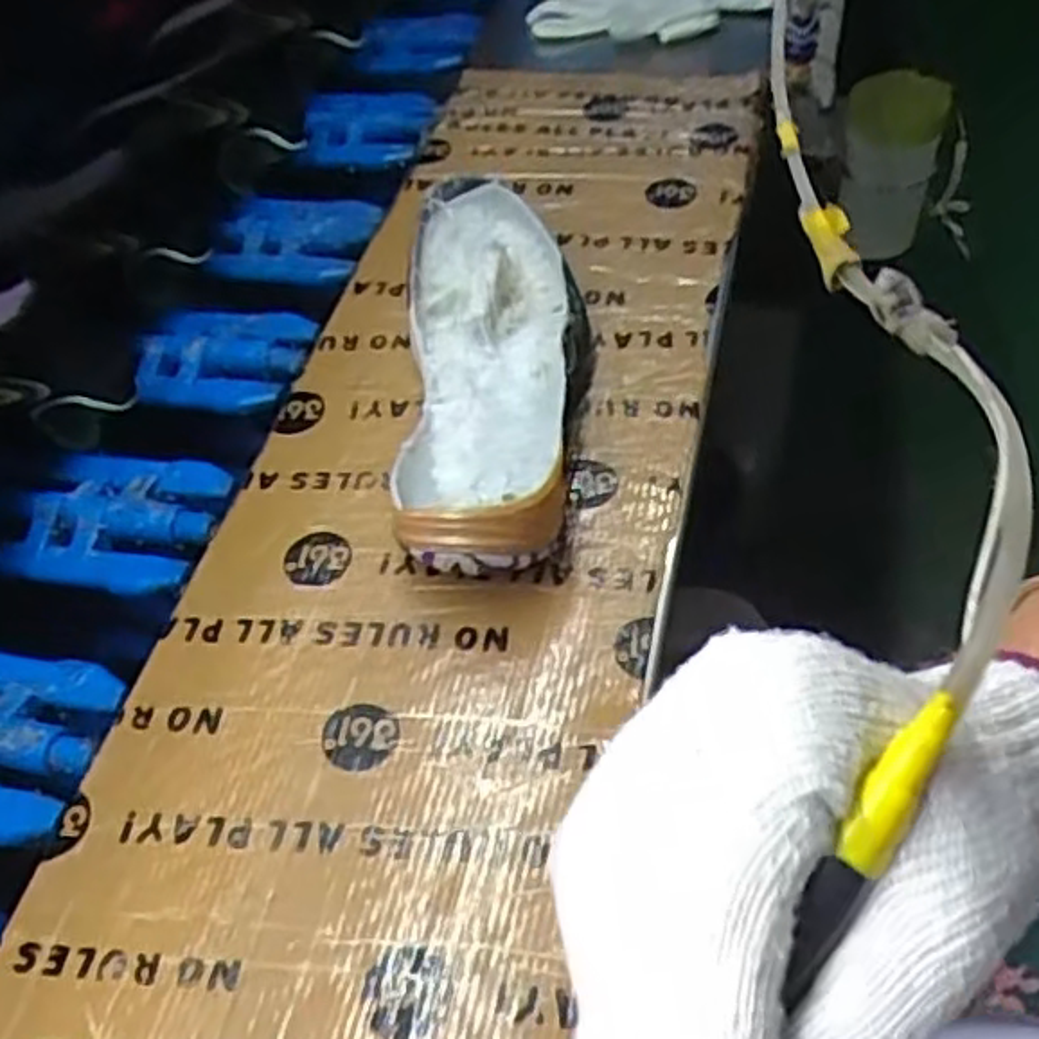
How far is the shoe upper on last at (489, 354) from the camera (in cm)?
52.3
